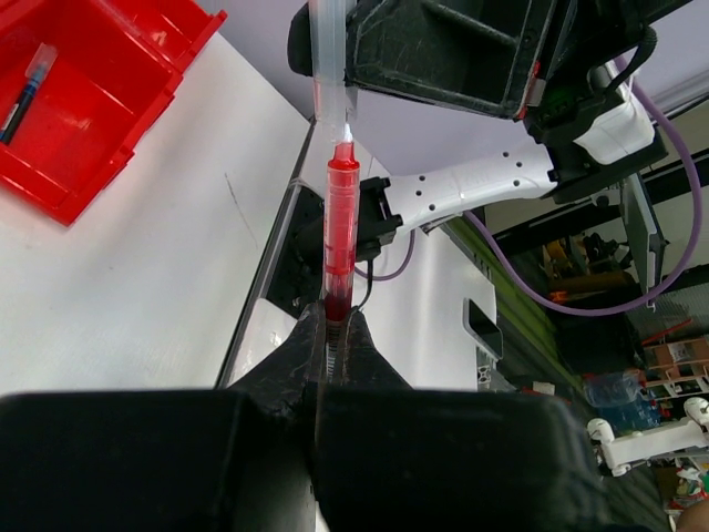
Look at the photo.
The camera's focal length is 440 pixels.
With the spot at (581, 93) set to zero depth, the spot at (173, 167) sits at 21.9 centimeters.
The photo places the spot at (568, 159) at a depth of 48.2 centimeters.
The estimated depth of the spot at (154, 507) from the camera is 2.8 centimeters.
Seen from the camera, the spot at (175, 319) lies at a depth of 42.2 centimeters.
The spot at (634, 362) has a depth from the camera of 379.9 centimeters.
